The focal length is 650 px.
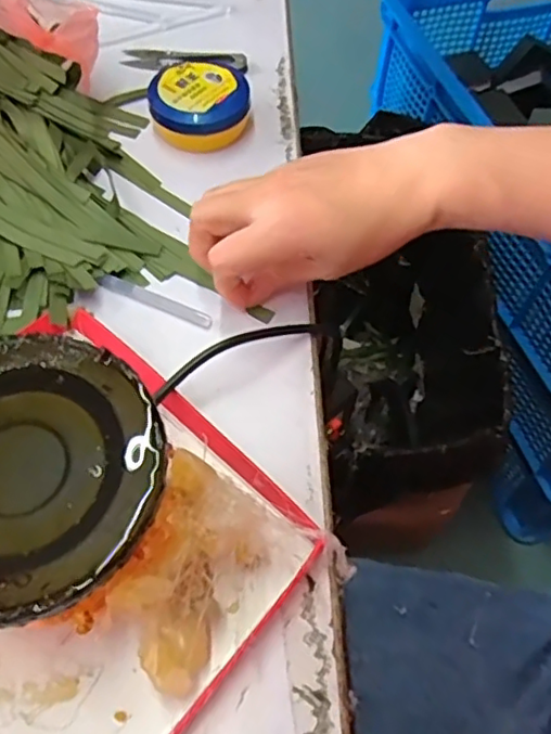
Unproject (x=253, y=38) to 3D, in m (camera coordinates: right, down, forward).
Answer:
(-0.019, -0.281, 0.536)

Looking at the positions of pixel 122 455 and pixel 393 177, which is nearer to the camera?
pixel 122 455

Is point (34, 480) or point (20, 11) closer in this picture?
point (34, 480)

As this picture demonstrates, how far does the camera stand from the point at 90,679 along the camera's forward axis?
0.291 metres

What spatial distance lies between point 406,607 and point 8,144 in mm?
401

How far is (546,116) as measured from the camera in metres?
1.054

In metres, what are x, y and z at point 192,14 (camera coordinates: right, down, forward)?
(-0.074, -0.315, 0.559)

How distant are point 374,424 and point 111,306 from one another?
0.704 metres

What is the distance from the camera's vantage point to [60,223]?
413 mm

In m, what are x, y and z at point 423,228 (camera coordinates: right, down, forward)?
(0.079, -0.075, 0.343)

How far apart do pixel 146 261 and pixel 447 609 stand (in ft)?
0.961

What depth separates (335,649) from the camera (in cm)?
30.6

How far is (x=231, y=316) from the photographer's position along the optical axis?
1.289ft

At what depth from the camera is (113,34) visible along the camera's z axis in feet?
1.752

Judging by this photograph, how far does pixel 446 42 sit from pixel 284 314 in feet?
3.048

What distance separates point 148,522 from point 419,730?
0.241m

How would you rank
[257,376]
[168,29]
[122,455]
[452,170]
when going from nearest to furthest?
[122,455], [452,170], [257,376], [168,29]

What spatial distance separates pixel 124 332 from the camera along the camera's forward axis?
0.391 metres

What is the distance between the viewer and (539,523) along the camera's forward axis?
1.021 metres

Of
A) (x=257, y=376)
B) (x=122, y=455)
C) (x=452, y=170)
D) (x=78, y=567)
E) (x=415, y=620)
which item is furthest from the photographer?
(x=415, y=620)

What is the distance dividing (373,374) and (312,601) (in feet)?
2.556

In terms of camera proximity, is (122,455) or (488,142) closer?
(122,455)

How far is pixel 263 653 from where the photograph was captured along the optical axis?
30.2 cm
